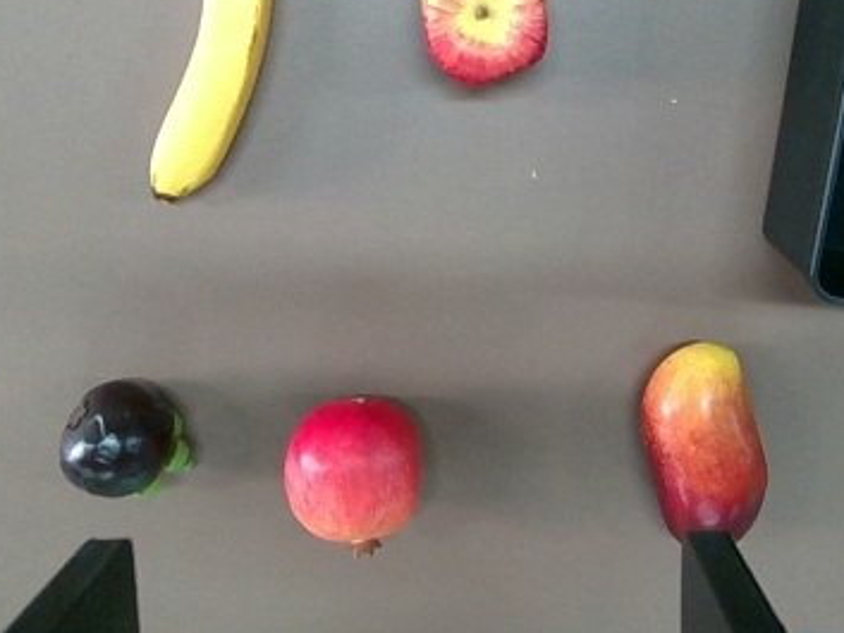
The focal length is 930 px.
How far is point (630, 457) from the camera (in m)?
0.556
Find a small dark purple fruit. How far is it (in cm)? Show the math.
Location: (123, 435)
Edge pixels: (103, 383), (136, 493)
Size in the image = sqrt((136 - 103)^2 + (493 - 383)^2) = 115 px
Actual size ≈ 6.2 cm
Distance = focal length * actual size / size in the image = 930 * 6.2 / 115 = 50.1 cm
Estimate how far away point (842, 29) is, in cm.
44.4
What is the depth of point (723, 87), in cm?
52.7
